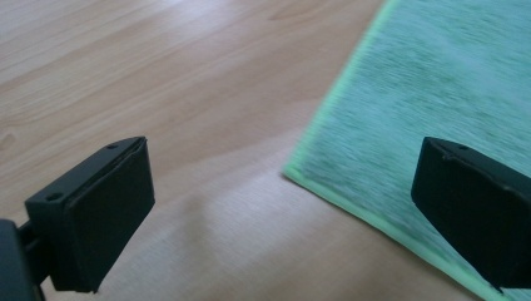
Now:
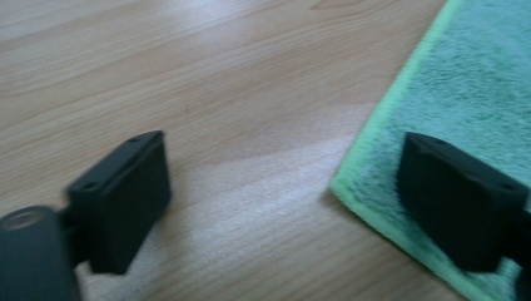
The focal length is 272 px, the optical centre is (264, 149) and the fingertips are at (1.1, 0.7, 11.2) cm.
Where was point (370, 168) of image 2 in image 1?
[319, 151]
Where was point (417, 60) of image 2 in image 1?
[357, 56]
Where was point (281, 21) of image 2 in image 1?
[245, 34]
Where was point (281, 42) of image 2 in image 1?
[245, 52]
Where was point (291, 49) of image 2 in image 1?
[254, 58]
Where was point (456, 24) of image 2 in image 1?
[388, 23]
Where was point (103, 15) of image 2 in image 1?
[94, 46]
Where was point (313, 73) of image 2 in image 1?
[273, 77]
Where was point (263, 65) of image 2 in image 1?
[232, 75]
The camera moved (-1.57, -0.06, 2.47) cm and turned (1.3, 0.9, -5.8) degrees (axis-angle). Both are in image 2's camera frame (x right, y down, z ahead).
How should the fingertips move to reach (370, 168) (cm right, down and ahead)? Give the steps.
Same point in image 1: (319, 151)
Lens distortion: small
Without the rotation = (319, 151) rotated by (-1.3, -0.9, 5.8) degrees = (314, 162)
Parallax in x = 314 − 370 = -56 px
Pixels from centre = 314 − 264 = 50 px
Depth = (focal length × move right − pixels from centre × move ahead) ÷ parallax = (272 × (-1.57) − 50 × 2.47) ÷ (-56) = (-427.04 − 123.5) ÷ (-56) = -550.54 ÷ (-56) = 9.8 cm
Right of the camera = (x − centre x) × depth ÷ focal length = (370 − 264) × 9.8 ÷ 272 = 3.8 cm
Down from the camera = (y − centre y) × depth ÷ focal length = (168 − 149) × 9.8 ÷ 272 = 0.7 cm
Offset = (right, down, depth) − fingertips = (3.8, 0.7, 9.8) − (1.1, 0.7, 11.2) = (2.7, 0.0, -1.4) cm
If I closed now, would that point be between the fingertips? maybe
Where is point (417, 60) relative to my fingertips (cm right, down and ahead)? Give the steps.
Same point in image 1: (357, 56)
Lens distortion: small
Without the rotation = (357, 56) rotated by (-1.3, -0.9, 5.8) degrees = (360, 73)
Parallax in x = 360 − 417 = -57 px
Pixels from centre = 360 − 264 = 96 px
Depth = (focal length × move right − pixels from centre × move ahead) ÷ parallax = (272 × (-1.57) − 96 × 2.47) ÷ (-57) = (-427.04 − 237.12) ÷ (-57) = -664.16 ÷ (-57) = 11.7 cm
Right of the camera = (x − centre x) × depth ÷ focal length = (417 − 264) × 11.7 ÷ 272 = 6.6 cm
Down from the camera = (y − centre y) × depth ÷ focal length = (60 − 149) × 11.7 ÷ 272 = -3.8 cm
Offset = (right, down, depth) − fingertips = (6.6, -3.8, 11.7) − (1.1, 0.7, 11.2) = (5.5, -4.5, 0.5) cm
If I closed now, would that point be between the fingertips? no
